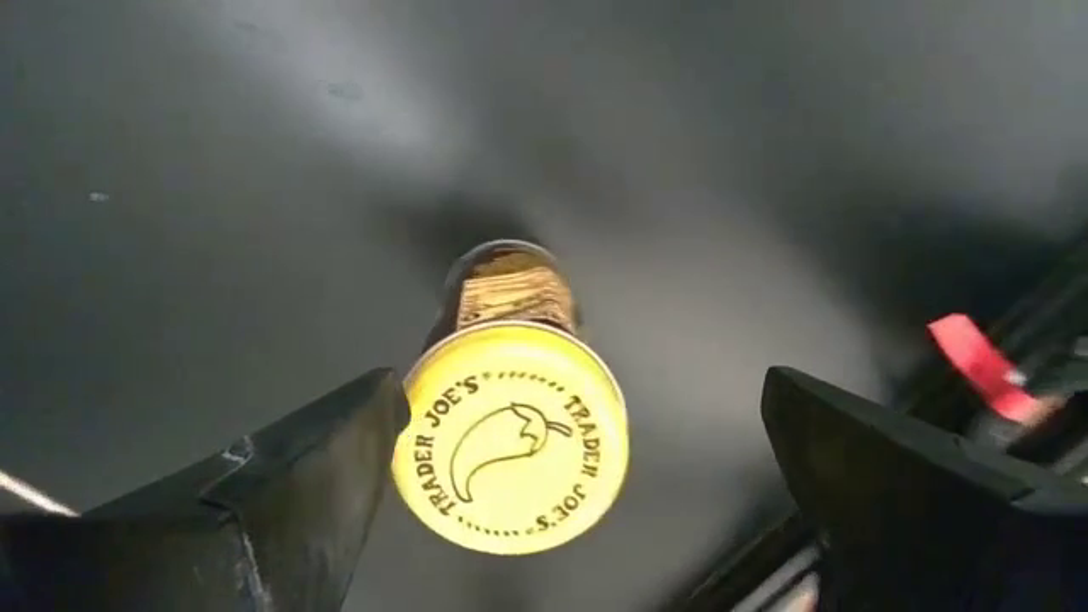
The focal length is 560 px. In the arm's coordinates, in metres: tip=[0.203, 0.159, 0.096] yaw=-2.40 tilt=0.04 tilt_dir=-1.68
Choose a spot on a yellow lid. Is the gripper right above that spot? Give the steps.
Yellow lid: at (507, 446)
Spot straight below the gripper: (593, 396)
Gap right in the picture ~ -0.017 m
Gap up in the picture ~ -0.006 m
Picture right, in the arm's axes = (cos(yaw), sin(yaw)) = (cos(-2.40), sin(-2.40)) = (-0.737, -0.675)
Picture up, in the arm's axes = (-sin(yaw), cos(yaw)) = (0.675, -0.737)
Move = gap right * picture right + gap up * picture up = -0.017 * (-0.737, -0.675) + (-0.006) * (0.675, -0.737) = (0.008, 0.016) m
Target = tip + move = (0.203, 0.159) + (0.008, 0.016) = (0.211, 0.175) m
Length of the move = sqrt(0.008**2 + 0.016**2) = 0.018 m
Lined up (within 0.02 m)? 0.018 < 0.02, so yes
